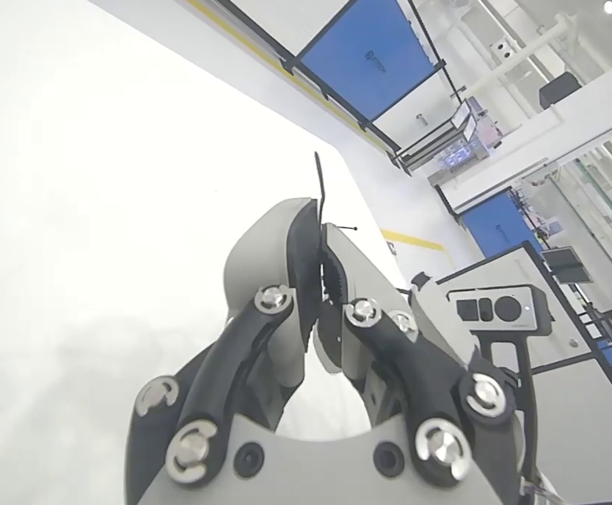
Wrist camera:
Prompt: I'm trying to figure out if point <212, 328> or point <272, 48> is closer to the camera. Which?
Response: point <212, 328>

Prompt: I'm trying to figure out if point <568, 9> or point <329, 176> is closer to the camera. Which?
Response: point <329, 176>

Prompt: I'm trying to figure out if point <123, 144> or point <56, 253> is closer to the camera. Which?
Response: point <56, 253>

Prompt: quick q: point <388, 42> under 500 cm from the cam? (yes/no)
Response: yes

Prompt: What is the Euclidean distance between point <388, 42> and point <56, 253>?
Response: 287.2 cm

